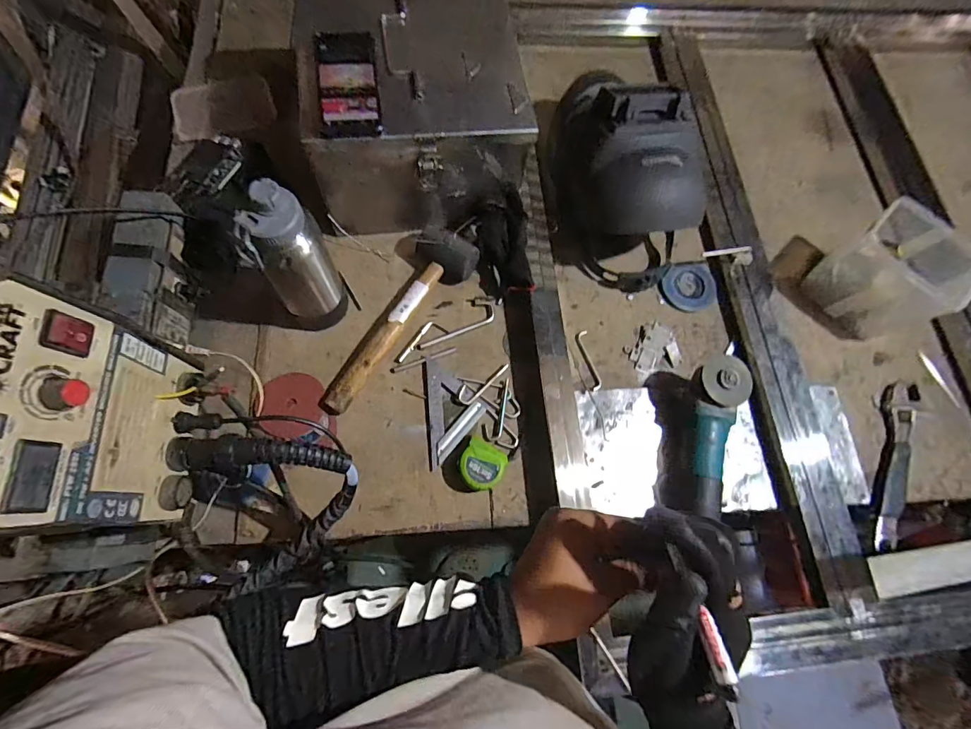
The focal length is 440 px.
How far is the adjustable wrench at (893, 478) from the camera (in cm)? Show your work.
Edge pixels: (901, 382), (879, 552)
Physical span parallel to the image plane ≈ 27.1 cm
Apparent span = √((901 - 879)² + (552 - 382)²) = 171 px
Depth = focal length × physical span / apparent span = 440 × 27.1 / 171 = 69.7 cm
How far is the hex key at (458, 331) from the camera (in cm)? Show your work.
Edge pixels: (417, 349), (493, 305)
Physical span parallel to the image plane ≈ 14.3 cm
Apparent span = √((493 - 417)² + (349 - 305)²) = 88 px
Depth = focal length × physical span / apparent span = 440 × 14.3 / 88 = 71.5 cm
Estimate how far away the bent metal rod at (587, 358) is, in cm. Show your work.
Edge pixels: (579, 331), (597, 391)
Physical span parallel to the image plane ≈ 10.3 cm
Apparent span = √((597 - 579)² + (391 - 331)²) = 63 px
Depth = focal length × physical span / apparent span = 440 × 10.3 / 63 = 71.9 cm
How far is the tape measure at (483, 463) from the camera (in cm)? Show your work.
Edge pixels: (494, 445), (467, 487)
Physical span parallel to the image plane ≈ 7.2 cm
Apparent span = √((494 - 467)² + (487 - 445)²) = 50 px
Depth = focal length × physical span / apparent span = 440 × 7.2 / 50 = 63.4 cm
